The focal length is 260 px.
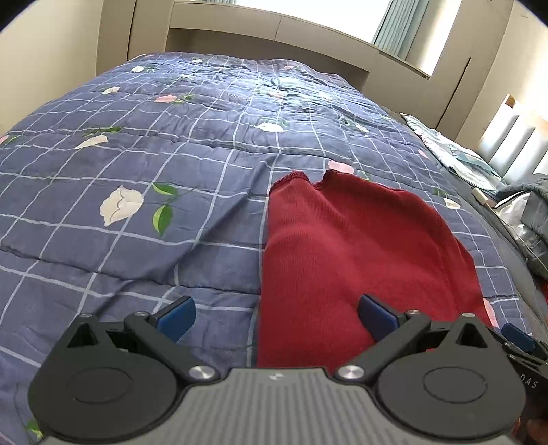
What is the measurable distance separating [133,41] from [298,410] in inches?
76.76

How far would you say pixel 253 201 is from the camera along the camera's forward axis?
260 mm

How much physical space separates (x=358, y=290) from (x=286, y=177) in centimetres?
13.2

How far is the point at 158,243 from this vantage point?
0.19m

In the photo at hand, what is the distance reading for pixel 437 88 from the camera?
1.42 m

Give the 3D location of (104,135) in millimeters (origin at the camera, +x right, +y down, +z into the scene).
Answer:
(-244, -144, 278)

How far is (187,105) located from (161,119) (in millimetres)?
88

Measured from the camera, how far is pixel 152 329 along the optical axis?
0.08 meters

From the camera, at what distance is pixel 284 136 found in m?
0.39

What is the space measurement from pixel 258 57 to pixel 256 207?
1695mm

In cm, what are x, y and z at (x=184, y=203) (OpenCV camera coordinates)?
(-8.8, -3.2, 22.8)

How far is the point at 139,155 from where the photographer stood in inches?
10.46

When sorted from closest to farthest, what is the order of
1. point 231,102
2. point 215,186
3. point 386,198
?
1. point 386,198
2. point 215,186
3. point 231,102

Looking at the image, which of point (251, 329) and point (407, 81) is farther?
point (407, 81)

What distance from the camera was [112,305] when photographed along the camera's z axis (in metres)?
0.15

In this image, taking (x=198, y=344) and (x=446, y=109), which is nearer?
(x=198, y=344)

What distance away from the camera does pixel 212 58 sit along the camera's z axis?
85.4 centimetres
